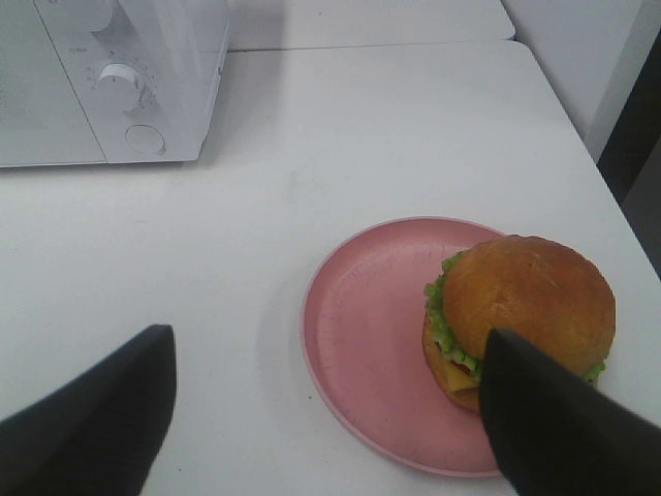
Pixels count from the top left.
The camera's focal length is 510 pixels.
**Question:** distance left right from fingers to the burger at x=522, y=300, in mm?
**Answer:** That's 103 millimetres to the right.

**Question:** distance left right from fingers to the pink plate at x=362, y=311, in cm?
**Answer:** 2.5 centimetres to the right to line up with the pink plate at x=362, y=311.

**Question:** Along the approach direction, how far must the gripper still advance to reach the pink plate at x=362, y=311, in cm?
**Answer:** Approx. 25.6 centimetres.

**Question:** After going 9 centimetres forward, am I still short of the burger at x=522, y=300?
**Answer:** yes

